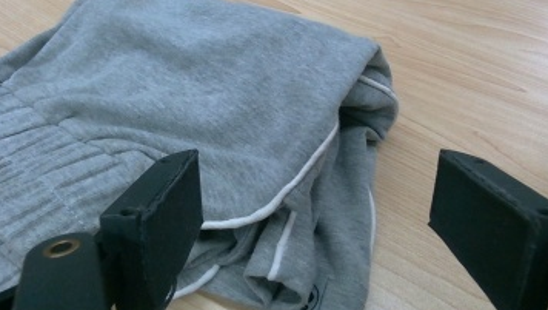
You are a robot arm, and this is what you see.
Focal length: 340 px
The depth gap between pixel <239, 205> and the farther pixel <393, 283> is 1 inch.
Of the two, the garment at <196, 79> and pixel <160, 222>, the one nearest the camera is pixel <160, 222>.
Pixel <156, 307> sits 3 inches from the camera.
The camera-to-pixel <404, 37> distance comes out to 10 inches.
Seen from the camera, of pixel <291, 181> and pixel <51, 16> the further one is pixel <51, 16>.
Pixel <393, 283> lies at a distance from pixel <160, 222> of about 5 inches.
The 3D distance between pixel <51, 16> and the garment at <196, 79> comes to 7 inches.
